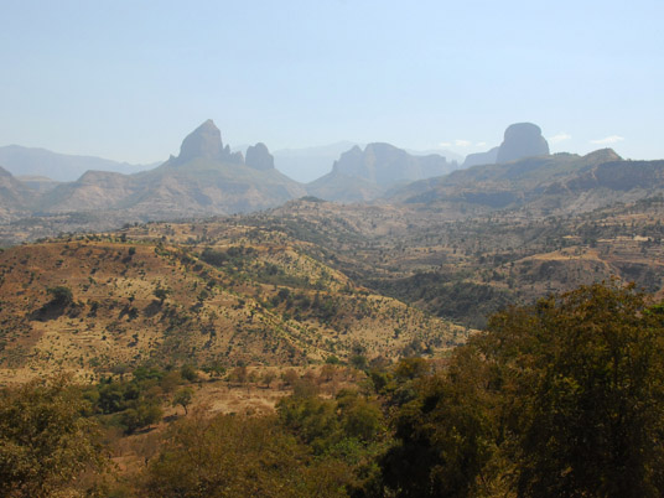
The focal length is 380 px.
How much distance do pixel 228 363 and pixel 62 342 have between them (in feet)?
98.0

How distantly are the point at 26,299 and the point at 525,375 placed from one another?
95.5m

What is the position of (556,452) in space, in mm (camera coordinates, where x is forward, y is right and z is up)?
(13577, 8200, -7433)

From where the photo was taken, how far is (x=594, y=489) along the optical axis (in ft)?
42.2

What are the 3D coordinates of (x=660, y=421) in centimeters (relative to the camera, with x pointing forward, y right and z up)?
(1239, 1102, -580)

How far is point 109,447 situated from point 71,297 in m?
56.3

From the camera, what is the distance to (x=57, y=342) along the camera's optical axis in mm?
69865

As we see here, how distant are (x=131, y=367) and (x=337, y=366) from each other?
3633cm

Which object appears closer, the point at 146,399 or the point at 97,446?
the point at 97,446

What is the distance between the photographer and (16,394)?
2071 centimetres

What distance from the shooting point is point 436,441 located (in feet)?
63.8

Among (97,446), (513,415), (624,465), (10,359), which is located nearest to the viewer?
(624,465)

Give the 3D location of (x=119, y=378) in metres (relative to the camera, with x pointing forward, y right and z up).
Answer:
(60.16, -33.11, -20.29)

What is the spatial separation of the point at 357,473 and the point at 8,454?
1833cm

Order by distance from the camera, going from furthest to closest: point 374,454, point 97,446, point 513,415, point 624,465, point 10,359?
point 10,359 → point 374,454 → point 97,446 → point 513,415 → point 624,465

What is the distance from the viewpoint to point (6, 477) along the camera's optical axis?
17826 millimetres

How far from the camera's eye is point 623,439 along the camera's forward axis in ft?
41.8

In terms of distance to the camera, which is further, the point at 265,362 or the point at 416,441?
the point at 265,362

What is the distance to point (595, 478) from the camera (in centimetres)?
1275

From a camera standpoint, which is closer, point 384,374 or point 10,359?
point 384,374

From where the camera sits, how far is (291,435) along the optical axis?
3525 cm

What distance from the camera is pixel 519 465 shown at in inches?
582

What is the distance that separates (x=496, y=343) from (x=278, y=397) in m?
29.4
